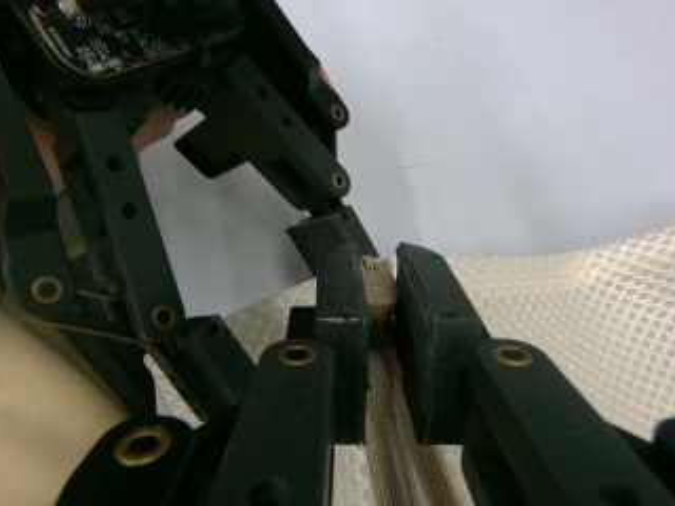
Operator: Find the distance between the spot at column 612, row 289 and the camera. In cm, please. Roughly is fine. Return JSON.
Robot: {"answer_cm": 16}
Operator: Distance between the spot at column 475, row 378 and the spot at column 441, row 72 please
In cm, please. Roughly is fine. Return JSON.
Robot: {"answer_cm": 19}
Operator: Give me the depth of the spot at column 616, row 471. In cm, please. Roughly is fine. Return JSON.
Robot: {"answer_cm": 5}
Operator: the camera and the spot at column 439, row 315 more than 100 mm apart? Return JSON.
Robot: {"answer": false}
